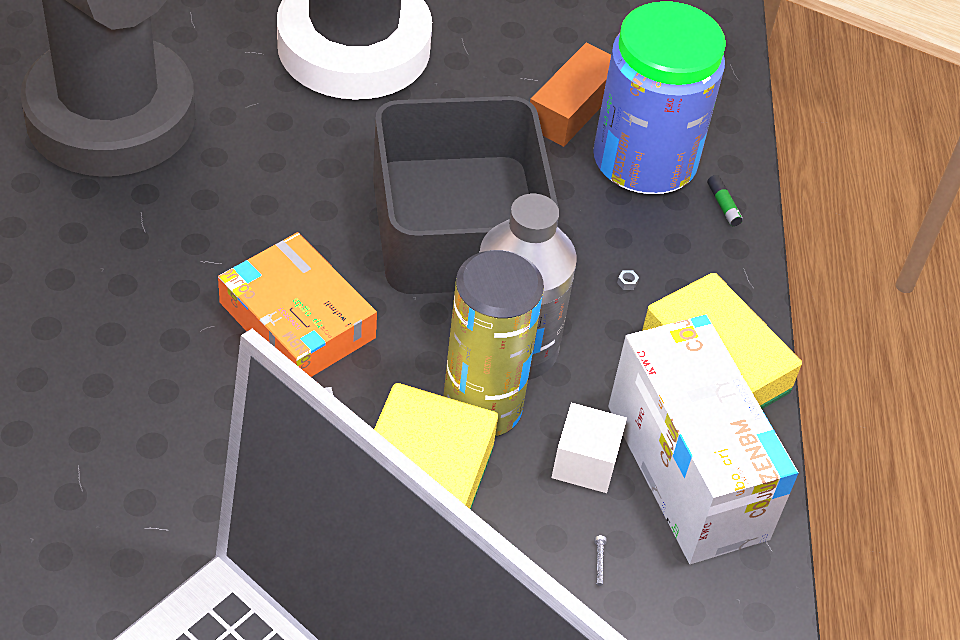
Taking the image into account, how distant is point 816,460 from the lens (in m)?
2.230

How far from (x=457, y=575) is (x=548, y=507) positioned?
22.9cm

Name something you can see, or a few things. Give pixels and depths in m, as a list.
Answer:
- can [494,333]: 0.975 m
- nut [630,276]: 1.159 m

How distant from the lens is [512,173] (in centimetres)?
121.3

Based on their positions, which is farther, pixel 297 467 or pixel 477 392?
pixel 477 392

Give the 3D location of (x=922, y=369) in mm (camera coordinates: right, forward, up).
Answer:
(637, 2345, -71)

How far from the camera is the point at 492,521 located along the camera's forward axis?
3.369 ft

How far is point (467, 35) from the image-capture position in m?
1.309

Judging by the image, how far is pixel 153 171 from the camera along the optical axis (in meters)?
1.189

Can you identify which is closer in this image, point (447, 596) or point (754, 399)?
point (447, 596)

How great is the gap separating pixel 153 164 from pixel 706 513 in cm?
48.6

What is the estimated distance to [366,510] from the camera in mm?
844

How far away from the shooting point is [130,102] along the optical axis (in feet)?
3.822

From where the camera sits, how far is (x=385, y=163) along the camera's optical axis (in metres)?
1.128

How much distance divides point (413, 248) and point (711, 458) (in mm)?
258

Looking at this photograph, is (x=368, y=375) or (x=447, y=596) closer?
(x=447, y=596)

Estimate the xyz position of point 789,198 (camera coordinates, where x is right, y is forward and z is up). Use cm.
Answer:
(48.2, 253.8, 18.9)

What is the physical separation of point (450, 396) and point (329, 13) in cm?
34.0
